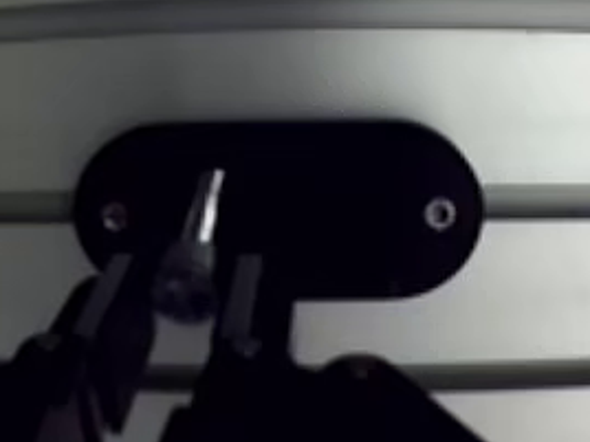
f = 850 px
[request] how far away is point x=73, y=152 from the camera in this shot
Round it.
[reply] Point x=73, y=152 has a depth from the camera of 22 cm.
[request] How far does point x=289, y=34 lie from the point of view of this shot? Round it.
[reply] In this image, the depth of point x=289, y=34 is roughly 21 cm.
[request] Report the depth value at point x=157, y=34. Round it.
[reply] From the lens, point x=157, y=34 is about 21 cm away.
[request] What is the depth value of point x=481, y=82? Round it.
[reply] The camera is separated from point x=481, y=82 by 21 cm.
